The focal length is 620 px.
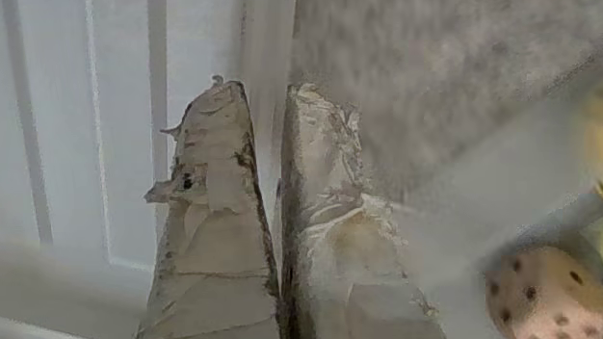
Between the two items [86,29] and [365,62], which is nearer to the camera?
[86,29]

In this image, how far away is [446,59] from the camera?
1.080 ft

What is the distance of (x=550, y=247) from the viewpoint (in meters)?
0.398

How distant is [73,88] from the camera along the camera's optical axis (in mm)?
192

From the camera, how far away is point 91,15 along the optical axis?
18.1 cm

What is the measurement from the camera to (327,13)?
309mm

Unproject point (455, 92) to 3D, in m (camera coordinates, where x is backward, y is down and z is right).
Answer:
(-0.341, -0.041, 0.079)

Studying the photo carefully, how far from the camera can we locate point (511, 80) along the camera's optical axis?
0.339 meters

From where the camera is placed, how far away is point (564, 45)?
329 millimetres

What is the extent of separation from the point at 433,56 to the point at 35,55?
20.5 cm

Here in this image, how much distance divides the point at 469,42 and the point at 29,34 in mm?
219

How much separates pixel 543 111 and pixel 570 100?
1.4cm

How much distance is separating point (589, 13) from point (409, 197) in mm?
130

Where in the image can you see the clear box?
(486, 177)

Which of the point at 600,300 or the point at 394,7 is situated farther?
the point at 600,300

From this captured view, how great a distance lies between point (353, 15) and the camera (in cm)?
31.1

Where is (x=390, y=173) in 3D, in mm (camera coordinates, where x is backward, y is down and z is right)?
(-368, 2, 49)
